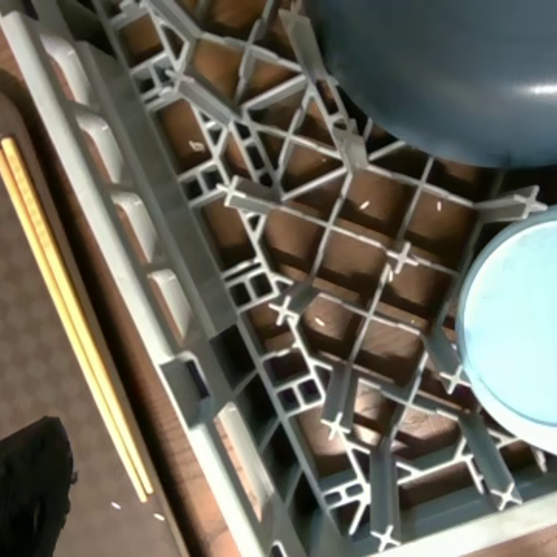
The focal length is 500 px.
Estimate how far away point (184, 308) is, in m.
0.24
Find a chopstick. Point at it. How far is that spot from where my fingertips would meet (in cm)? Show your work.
Where the fingertips would meet: pixel (307, 460), depth ≈ 9.5 cm
Chopstick: pixel (8, 160), depth ≈ 31.1 cm
Ahead = object depth - fingertip depth = 31.1 - 9.5 = 21.6 cm
Right of the fingertips ≈ -18.7 cm
Down from the fingertips ≈ -10.7 cm
Straight-line distance = √(ahead² + right² + down²) = √(21.6² + (-18.7)² + (-10.7)²) = 30.5 cm
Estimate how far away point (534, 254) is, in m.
0.21
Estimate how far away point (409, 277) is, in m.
0.29
